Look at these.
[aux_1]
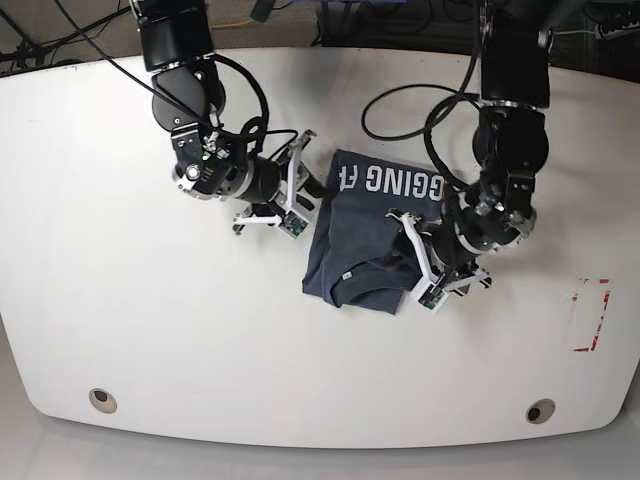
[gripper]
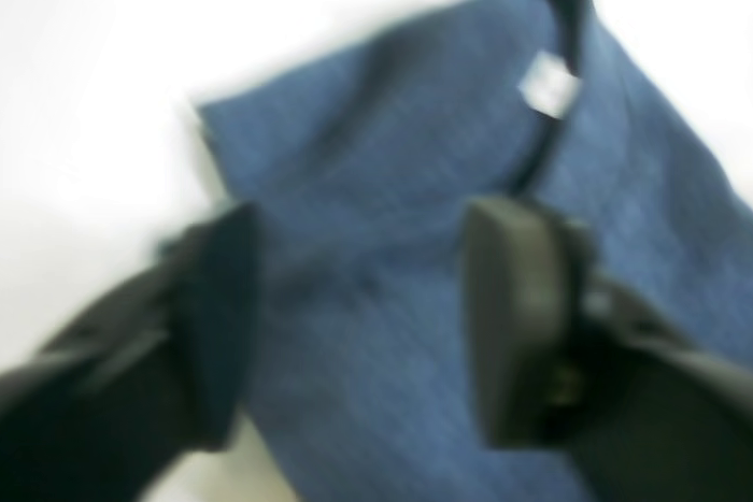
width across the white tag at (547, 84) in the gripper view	19 millimeters
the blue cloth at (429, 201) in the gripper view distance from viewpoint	202 millimeters
